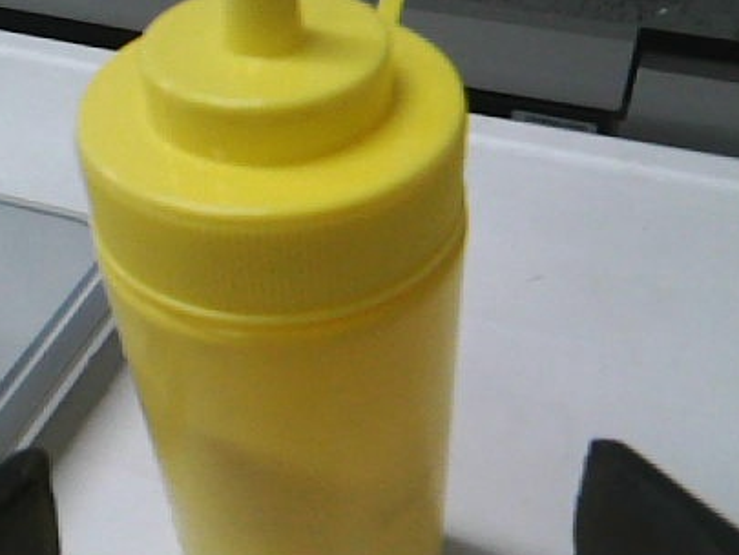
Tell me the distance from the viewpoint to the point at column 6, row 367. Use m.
~0.261 m
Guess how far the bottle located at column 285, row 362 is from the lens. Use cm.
~13.3 cm
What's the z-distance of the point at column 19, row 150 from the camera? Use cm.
~40.2 cm
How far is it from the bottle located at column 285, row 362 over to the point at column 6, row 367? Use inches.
~6.3 in
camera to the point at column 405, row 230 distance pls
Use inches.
~5.0 in
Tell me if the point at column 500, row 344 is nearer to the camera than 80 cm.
Yes
